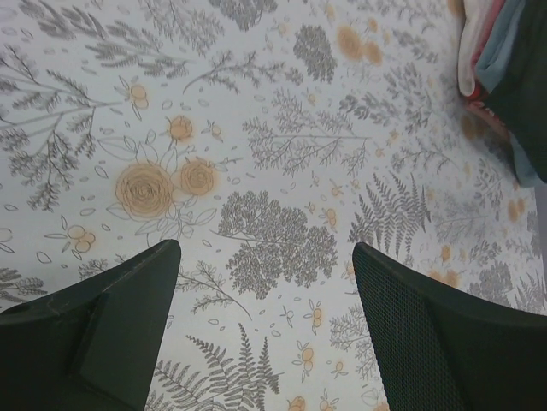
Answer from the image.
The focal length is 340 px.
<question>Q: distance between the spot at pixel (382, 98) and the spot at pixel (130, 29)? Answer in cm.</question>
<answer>28.6 cm</answer>
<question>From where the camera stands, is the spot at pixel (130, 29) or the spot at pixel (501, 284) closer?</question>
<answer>the spot at pixel (130, 29)</answer>
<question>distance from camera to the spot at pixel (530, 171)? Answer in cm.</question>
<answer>55.8 cm</answer>
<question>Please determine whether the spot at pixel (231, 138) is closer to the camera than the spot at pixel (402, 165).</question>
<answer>yes</answer>
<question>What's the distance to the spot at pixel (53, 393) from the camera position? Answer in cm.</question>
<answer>6.8 cm</answer>
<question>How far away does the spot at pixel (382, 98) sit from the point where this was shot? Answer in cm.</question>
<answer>40.0 cm</answer>
